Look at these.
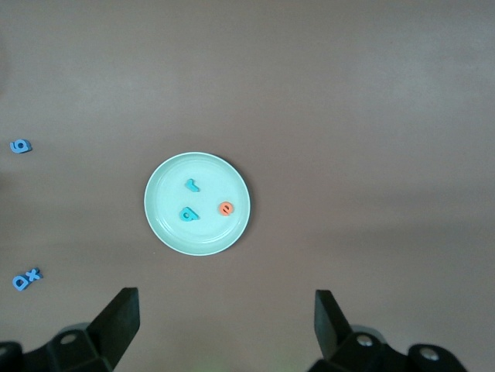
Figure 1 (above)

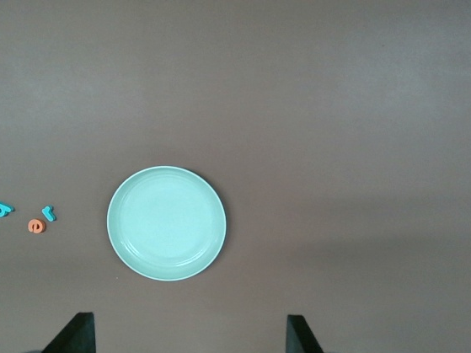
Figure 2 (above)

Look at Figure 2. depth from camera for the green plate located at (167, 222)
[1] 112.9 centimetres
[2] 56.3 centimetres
[2]
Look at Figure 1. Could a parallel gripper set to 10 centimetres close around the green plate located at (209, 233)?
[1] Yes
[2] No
[2]
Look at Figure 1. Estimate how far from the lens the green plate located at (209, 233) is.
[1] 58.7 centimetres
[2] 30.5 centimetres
[1]
